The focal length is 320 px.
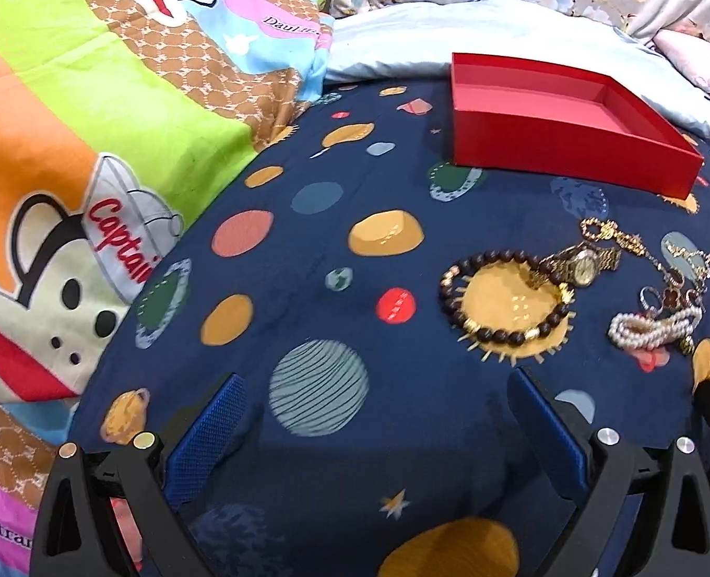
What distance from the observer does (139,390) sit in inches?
6.05

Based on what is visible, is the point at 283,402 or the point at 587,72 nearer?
the point at 283,402

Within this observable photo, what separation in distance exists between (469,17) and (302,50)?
0.665 meters

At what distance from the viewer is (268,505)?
110mm

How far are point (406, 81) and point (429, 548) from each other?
0.501 m

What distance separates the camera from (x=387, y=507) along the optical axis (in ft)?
0.341

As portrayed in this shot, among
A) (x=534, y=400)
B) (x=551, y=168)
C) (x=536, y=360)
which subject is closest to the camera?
(x=534, y=400)

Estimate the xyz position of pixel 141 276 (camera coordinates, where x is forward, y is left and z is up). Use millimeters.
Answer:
(219, 174, 8)

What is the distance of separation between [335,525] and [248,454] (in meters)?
0.051

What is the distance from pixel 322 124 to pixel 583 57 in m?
0.540

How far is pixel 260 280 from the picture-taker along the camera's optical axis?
0.192 m

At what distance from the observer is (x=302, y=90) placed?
38.3 centimetres

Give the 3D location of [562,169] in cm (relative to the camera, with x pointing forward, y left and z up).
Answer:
(20.2, -16.3, 9.3)

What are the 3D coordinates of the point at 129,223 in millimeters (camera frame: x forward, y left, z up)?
(200, 175, 48)

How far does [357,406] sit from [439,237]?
4.38 inches

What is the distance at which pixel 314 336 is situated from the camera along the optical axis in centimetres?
16.2

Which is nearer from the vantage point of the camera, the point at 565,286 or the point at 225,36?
the point at 565,286

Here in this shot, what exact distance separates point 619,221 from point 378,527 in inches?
9.59

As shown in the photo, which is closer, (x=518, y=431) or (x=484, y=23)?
(x=518, y=431)

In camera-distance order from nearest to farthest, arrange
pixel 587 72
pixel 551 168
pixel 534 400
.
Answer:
pixel 534 400 < pixel 551 168 < pixel 587 72

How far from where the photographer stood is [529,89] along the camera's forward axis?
0.328 meters

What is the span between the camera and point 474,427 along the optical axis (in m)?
0.119

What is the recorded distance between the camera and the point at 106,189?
0.575ft
